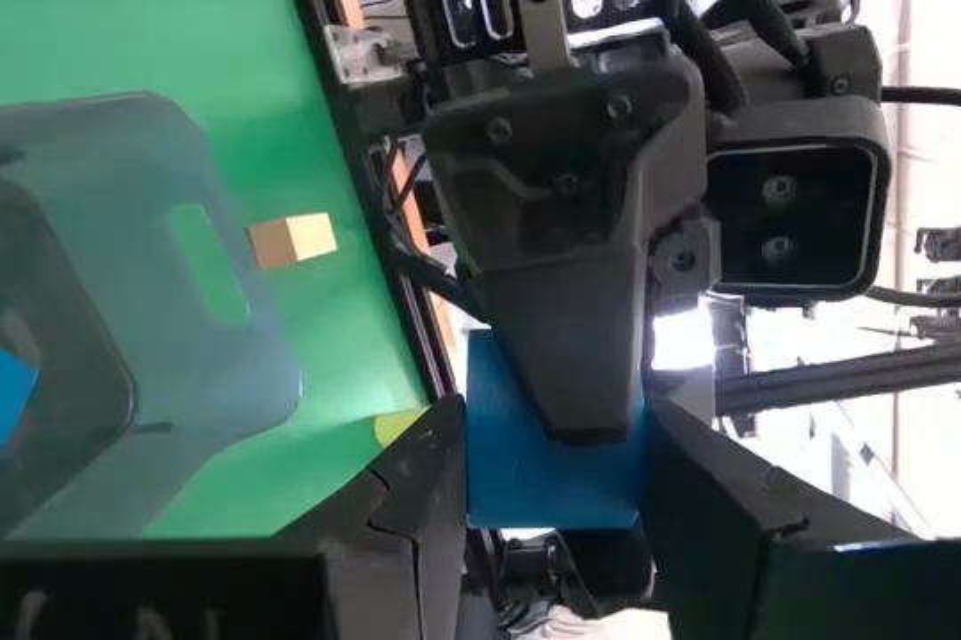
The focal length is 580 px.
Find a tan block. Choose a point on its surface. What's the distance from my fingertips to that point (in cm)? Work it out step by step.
Where the fingertips would meet: at (542, 426), depth ≈ 11.0 cm
Tan block: at (292, 239), depth ≈ 37.6 cm
Forward = object depth - fingertip depth = 37.6 - 11.0 = 26.6 cm
Right of the fingertips ≈ -13.8 cm
Down from the fingertips ≈ -7.6 cm
Distance = sqrt(forward^2 + right^2 + down^2) = sqrt(26.6^2 + (-13.8)^2 + (-7.6)^2) = 30.9 cm
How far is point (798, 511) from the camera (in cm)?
6.2
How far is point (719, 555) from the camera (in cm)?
6.8
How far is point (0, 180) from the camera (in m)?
0.222
